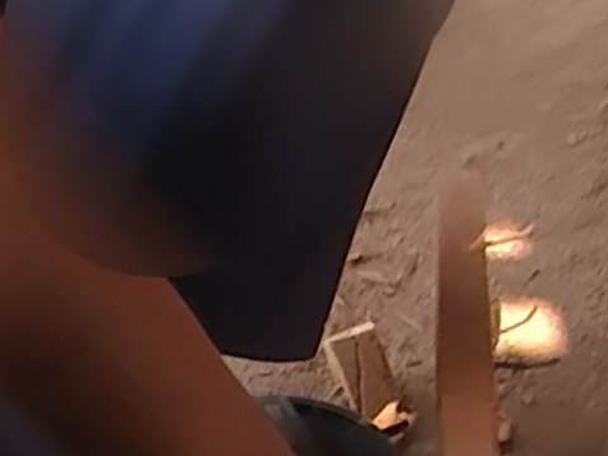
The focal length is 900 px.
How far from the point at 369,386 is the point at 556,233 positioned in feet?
0.72

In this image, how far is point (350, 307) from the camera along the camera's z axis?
711 mm

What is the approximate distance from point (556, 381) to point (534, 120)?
0.922ft

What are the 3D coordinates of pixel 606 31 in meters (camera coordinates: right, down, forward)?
(0.302, -0.195, 0.892)

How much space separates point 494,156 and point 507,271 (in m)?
0.12

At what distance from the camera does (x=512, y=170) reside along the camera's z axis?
0.79m

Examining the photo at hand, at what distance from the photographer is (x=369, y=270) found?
73.5cm

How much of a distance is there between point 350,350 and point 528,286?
0.554 ft

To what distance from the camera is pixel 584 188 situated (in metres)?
0.76

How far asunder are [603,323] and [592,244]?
7.5 centimetres

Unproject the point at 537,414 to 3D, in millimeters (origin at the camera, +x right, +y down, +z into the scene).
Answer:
(171, 136, 650)

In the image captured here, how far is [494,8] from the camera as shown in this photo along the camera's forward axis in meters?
0.96

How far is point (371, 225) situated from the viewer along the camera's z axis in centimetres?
77.0

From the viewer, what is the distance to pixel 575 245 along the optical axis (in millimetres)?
733

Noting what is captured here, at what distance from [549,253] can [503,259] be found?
0.04 meters

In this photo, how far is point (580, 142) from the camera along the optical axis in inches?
31.58

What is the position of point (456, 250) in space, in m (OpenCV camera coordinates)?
(0.098, 0.015, 0.570)

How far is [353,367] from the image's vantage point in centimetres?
64.5
